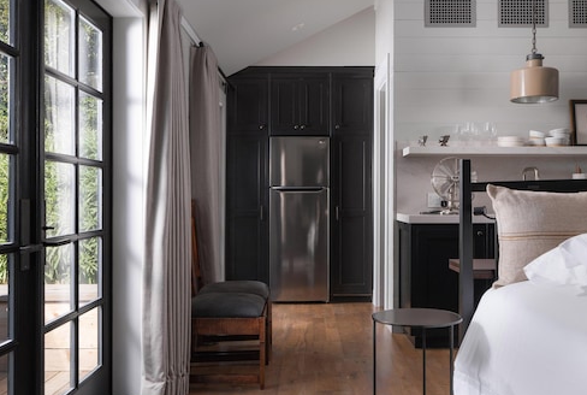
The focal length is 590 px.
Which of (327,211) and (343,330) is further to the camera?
(327,211)

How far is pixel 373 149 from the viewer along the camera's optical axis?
6.05m

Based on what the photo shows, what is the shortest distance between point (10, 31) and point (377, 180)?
4.28 metres

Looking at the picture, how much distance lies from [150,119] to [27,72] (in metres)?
0.87

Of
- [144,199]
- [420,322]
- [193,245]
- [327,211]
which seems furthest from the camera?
[327,211]

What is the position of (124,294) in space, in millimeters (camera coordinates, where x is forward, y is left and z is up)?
(3028, 873, -500)

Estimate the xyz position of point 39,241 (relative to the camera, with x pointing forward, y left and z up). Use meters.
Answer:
(2.15, 0.93, -0.16)

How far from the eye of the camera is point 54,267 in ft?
7.83

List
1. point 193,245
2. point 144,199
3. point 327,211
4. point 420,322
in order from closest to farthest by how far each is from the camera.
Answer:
1. point 420,322
2. point 144,199
3. point 193,245
4. point 327,211

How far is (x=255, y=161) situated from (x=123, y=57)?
3.11m

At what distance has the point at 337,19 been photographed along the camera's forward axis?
5.90 m

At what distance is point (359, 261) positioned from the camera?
19.9 ft

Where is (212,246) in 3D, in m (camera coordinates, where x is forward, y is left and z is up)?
(4.27, 0.59, -0.35)

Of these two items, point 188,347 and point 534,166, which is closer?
point 188,347

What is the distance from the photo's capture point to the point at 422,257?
169 inches

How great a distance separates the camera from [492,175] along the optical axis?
190 inches

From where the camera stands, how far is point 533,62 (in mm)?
4183

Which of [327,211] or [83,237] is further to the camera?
[327,211]

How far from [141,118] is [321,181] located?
317cm

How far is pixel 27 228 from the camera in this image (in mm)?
2079

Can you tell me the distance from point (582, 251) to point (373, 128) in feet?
13.7

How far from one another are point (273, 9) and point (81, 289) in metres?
2.85

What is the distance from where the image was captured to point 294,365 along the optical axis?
3723mm
